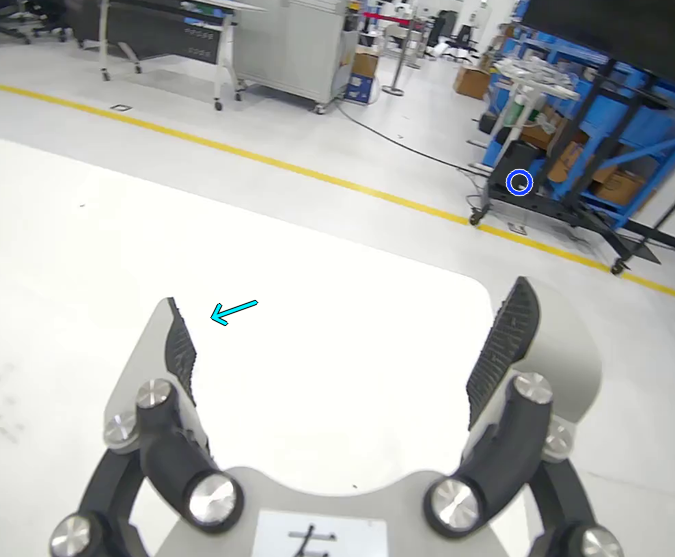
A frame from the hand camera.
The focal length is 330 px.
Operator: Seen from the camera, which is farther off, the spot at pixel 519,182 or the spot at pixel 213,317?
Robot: The spot at pixel 519,182
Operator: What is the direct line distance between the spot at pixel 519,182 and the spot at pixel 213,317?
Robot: Approximately 230 cm
